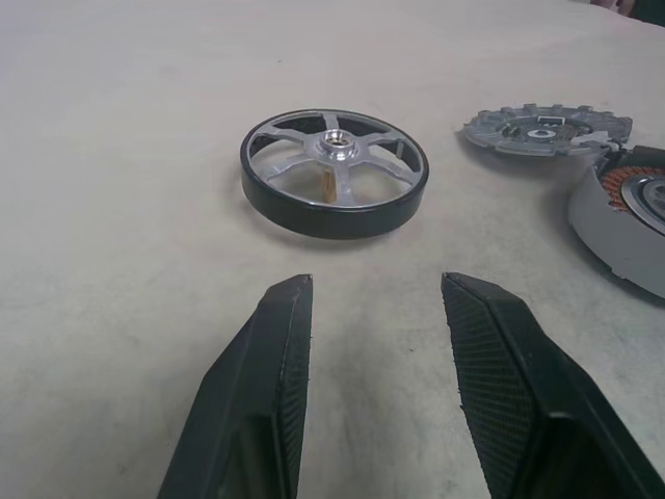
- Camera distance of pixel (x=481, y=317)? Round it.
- Roughly 0.08 m
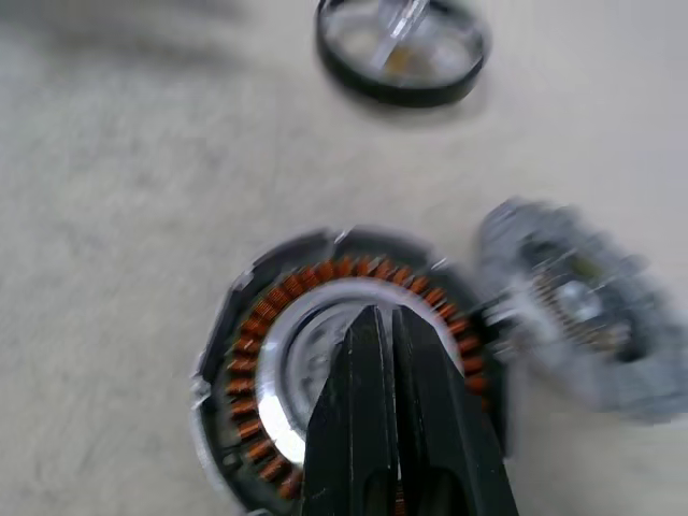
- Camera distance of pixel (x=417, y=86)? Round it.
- Roughly 0.18 m
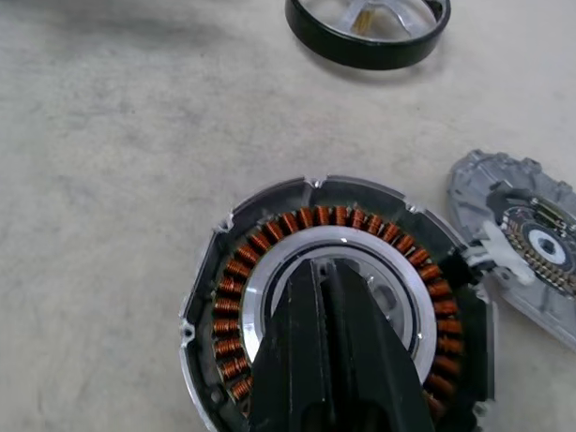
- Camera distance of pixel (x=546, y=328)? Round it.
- Roughly 0.11 m
